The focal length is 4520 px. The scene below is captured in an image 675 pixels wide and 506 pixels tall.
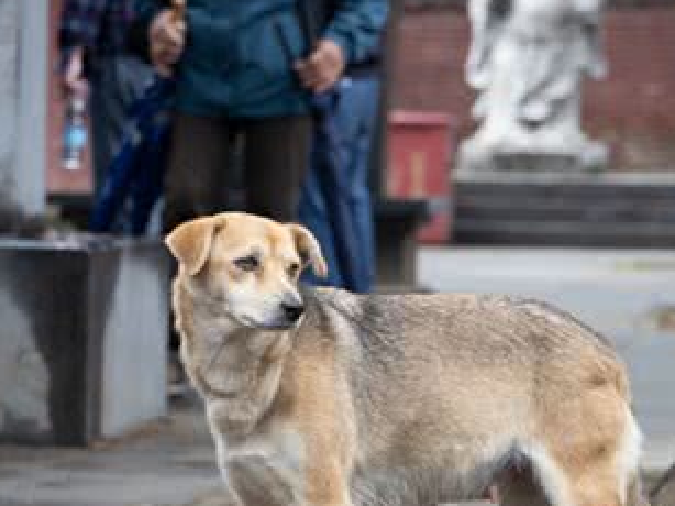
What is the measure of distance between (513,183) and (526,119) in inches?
139

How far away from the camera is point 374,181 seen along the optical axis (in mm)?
26501

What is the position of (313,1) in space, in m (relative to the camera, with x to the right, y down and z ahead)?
(-0.09, -0.92, 16.55)

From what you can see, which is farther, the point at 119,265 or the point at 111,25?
the point at 111,25

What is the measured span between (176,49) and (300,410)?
259 inches

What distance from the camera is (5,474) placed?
15.1 meters

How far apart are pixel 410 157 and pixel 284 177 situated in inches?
1105

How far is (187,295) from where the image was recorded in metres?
10.0

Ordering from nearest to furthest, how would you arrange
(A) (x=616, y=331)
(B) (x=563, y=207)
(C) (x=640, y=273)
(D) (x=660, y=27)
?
(A) (x=616, y=331)
(C) (x=640, y=273)
(B) (x=563, y=207)
(D) (x=660, y=27)

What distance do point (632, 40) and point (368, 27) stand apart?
43.7 meters

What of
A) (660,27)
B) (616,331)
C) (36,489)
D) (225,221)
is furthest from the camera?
(660,27)

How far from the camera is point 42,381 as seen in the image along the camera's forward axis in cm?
1592

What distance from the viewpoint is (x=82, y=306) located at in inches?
624

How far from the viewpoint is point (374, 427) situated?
1029cm

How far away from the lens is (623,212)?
4673cm

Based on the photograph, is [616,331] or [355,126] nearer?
[355,126]

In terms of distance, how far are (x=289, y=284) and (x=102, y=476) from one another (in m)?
5.37

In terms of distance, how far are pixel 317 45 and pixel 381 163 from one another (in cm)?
1071

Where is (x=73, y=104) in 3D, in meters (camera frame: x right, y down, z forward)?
(-1.51, -0.85, 25.92)

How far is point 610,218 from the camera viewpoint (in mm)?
46699

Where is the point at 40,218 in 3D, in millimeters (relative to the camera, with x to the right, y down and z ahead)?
(-1092, -125, 16627)

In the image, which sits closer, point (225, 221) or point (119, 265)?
point (225, 221)

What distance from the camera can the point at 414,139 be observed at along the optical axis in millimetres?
44615
